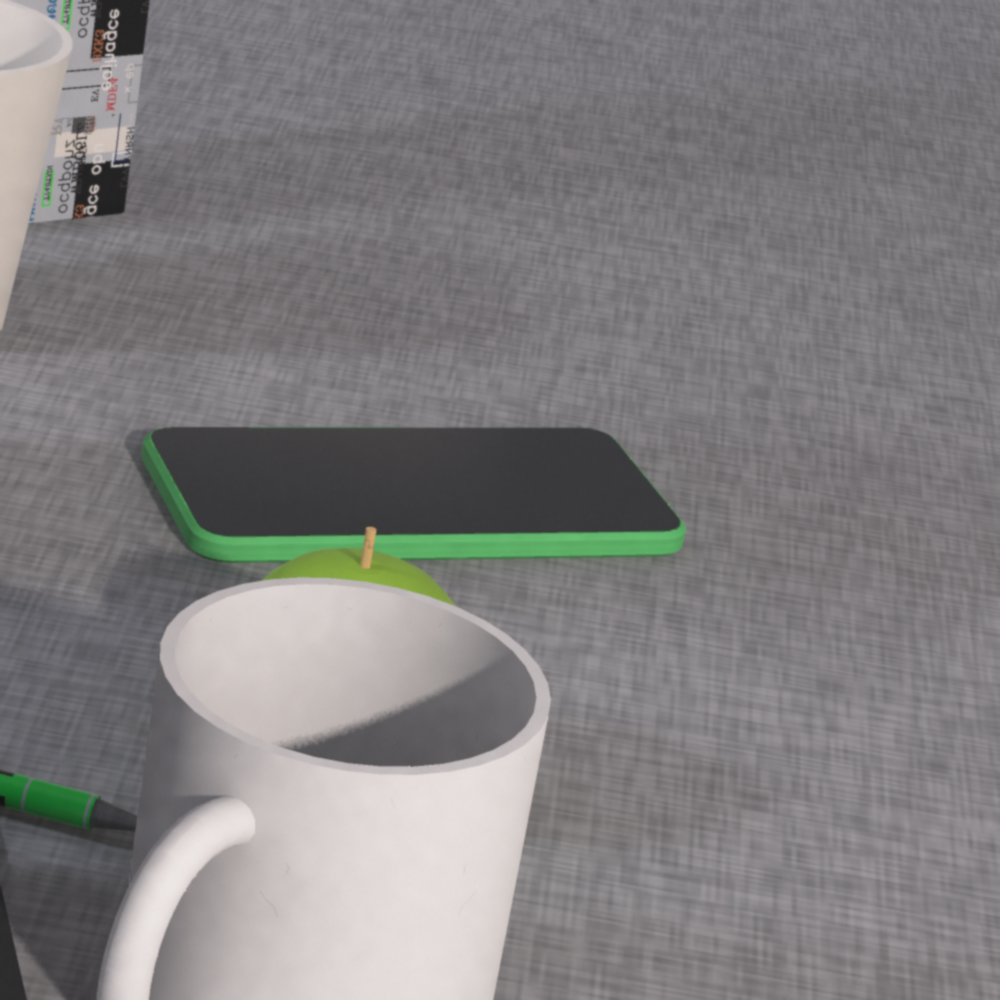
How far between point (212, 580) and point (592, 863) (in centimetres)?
15.7

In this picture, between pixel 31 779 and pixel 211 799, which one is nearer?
pixel 211 799

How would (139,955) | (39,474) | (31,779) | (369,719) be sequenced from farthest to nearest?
(39,474)
(31,779)
(369,719)
(139,955)

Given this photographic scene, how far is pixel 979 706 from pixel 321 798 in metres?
0.315

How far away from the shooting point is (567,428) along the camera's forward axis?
3.270 feet

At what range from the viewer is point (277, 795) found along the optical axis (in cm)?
62.8

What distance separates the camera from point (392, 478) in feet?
3.097

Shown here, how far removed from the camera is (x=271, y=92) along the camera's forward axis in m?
1.261

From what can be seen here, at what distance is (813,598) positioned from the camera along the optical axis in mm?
937

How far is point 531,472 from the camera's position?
37.93 inches

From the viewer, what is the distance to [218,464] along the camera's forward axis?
0.933 metres

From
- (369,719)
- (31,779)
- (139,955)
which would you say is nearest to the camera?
(139,955)

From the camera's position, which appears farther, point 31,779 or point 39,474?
point 39,474

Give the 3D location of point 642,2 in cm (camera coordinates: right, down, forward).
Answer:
(6.4, -22.4, 145.5)

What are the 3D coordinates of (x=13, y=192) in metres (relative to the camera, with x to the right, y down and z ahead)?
(-0.147, -0.093, 0.976)

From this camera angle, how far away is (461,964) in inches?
25.91

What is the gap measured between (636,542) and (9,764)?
0.228 metres

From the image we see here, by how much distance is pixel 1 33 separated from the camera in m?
1.008

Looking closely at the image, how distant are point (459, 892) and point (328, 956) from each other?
29 millimetres

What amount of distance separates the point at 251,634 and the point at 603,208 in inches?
21.27

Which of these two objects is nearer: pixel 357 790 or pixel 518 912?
pixel 357 790

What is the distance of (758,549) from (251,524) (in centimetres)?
15.8

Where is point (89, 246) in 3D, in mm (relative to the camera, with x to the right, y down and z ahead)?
(-138, -85, 1088)
